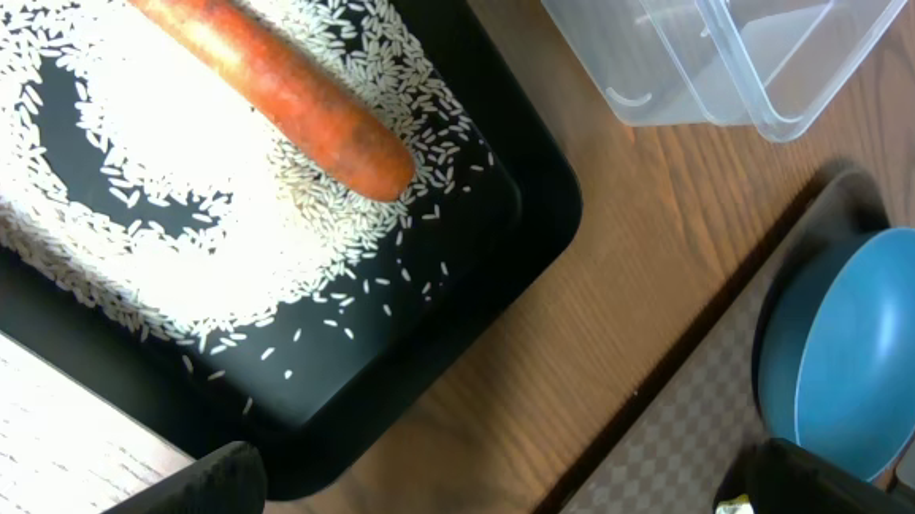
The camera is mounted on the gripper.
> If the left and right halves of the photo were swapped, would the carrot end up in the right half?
yes
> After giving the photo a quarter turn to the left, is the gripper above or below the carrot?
above
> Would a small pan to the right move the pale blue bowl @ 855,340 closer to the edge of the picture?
no
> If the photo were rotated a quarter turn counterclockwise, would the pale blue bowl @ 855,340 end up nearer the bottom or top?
top
